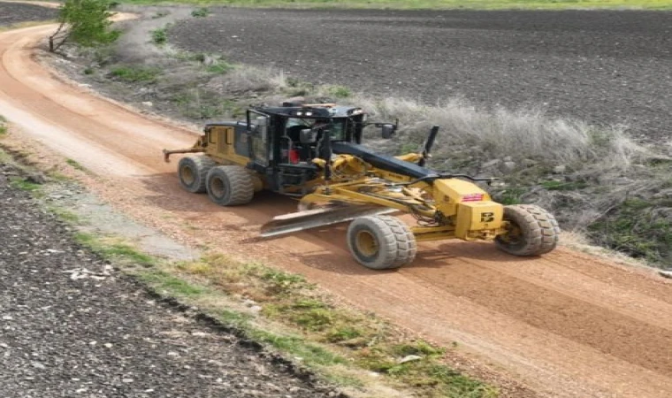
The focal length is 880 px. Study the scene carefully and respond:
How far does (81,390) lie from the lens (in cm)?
827

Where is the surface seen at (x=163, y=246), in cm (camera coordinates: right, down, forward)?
(-256, 70, 1309)

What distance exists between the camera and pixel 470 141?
18.2 meters

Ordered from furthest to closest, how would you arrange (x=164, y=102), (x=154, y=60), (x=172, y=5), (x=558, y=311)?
(x=172, y=5)
(x=154, y=60)
(x=164, y=102)
(x=558, y=311)

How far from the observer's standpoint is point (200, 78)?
29.4 meters

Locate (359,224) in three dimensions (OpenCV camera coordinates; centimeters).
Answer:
(33, 35, 1234)

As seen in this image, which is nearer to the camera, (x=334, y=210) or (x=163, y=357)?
(x=163, y=357)

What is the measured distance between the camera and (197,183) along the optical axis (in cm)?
1630

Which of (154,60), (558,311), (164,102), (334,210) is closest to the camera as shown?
(558,311)

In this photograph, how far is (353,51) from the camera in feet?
126

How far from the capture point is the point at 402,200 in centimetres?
1298

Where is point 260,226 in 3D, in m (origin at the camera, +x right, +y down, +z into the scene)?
(-1.23, 0.45, 14.40)

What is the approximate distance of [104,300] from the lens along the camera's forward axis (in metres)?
10.6

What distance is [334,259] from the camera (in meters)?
12.7

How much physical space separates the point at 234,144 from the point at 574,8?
56.0 metres

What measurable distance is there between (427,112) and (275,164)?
7.00m

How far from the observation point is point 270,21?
187ft

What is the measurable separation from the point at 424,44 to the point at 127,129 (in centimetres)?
2109

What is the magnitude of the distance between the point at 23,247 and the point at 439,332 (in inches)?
243

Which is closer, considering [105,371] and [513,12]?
[105,371]

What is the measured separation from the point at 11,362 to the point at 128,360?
1150mm

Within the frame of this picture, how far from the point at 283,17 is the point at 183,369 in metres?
56.0

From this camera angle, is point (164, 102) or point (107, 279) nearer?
point (107, 279)
